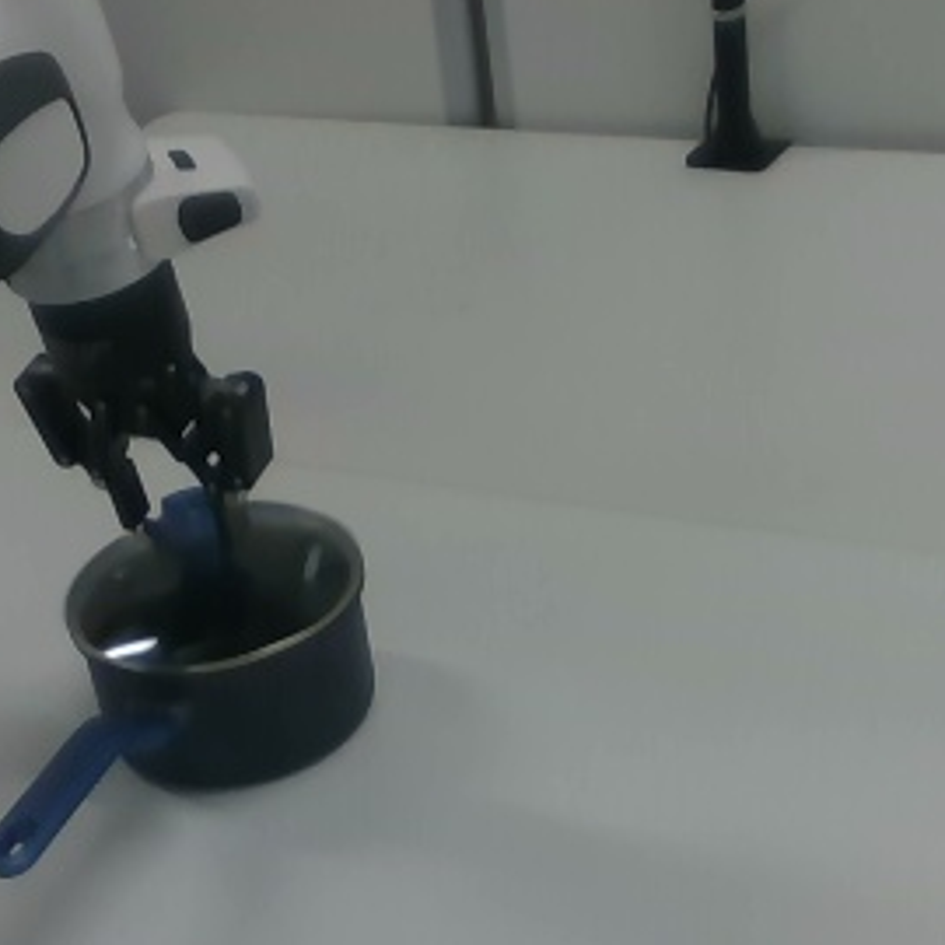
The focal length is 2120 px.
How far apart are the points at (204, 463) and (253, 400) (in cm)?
4.8
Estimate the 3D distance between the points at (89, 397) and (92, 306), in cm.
8.4
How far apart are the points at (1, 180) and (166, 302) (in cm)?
16.5
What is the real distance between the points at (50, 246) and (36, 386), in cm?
13.7
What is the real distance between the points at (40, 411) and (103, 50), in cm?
22.9
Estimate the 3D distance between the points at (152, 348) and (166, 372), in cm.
2.3
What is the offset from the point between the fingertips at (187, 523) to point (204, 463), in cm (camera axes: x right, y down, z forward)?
1.6, -2.9, -5.9
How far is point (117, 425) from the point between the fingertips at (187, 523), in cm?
7.8
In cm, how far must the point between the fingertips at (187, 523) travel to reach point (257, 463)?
8.0
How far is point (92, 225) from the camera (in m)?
1.000
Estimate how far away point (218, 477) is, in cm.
111.5
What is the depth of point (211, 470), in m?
1.113
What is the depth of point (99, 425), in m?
1.116
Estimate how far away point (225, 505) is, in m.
1.134
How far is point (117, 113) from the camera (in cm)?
99.6
